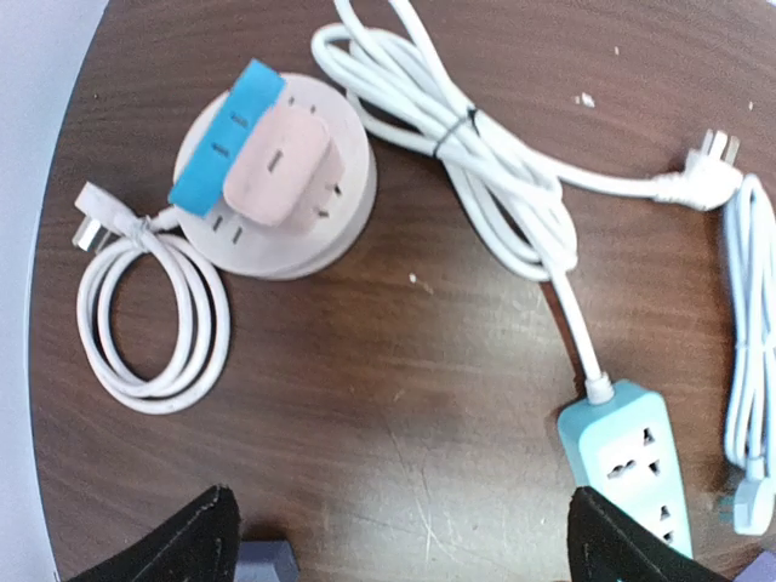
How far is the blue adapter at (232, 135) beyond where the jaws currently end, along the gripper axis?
Approx. 79 mm.
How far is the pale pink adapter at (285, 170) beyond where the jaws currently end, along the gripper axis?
Approx. 76 mm.
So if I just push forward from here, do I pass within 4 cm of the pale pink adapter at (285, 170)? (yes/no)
No.
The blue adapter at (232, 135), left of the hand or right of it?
For the blue adapter at (232, 135), it's left.
